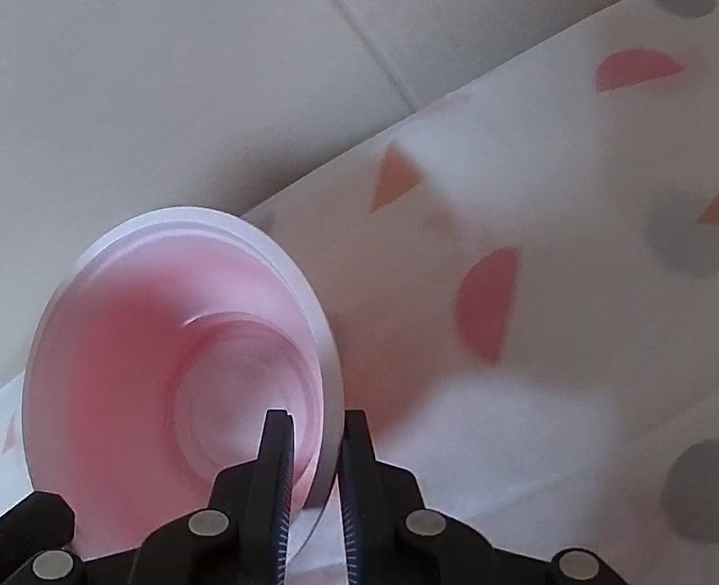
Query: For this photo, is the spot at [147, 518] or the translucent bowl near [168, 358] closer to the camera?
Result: spot at [147, 518]
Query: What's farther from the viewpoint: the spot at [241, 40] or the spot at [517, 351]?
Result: spot at [241, 40]
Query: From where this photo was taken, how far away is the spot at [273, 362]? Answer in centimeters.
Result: 17.1
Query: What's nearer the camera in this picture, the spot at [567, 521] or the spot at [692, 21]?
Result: spot at [567, 521]
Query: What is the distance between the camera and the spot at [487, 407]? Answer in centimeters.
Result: 14.7
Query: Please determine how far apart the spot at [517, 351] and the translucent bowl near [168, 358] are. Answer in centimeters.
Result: 12.2
